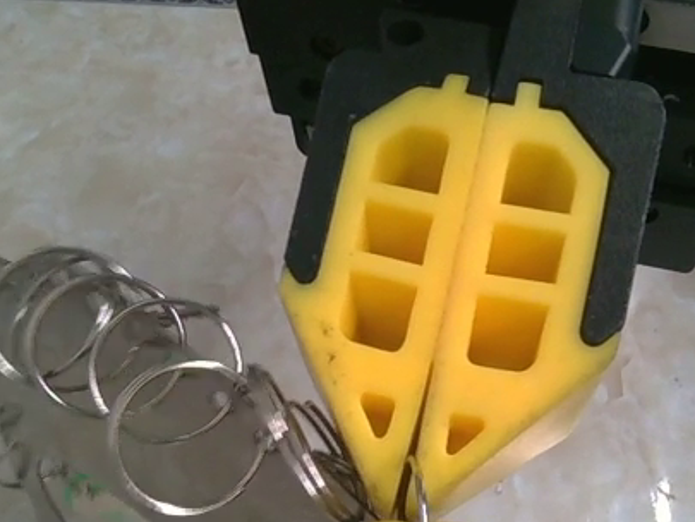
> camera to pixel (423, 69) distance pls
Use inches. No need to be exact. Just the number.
4
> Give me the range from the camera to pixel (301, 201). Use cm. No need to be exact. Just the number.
11
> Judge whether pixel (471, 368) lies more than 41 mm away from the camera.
yes
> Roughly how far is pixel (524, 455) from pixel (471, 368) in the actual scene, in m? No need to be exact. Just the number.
0.02
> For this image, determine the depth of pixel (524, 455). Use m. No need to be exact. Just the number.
0.10
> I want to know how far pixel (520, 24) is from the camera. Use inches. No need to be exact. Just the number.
4
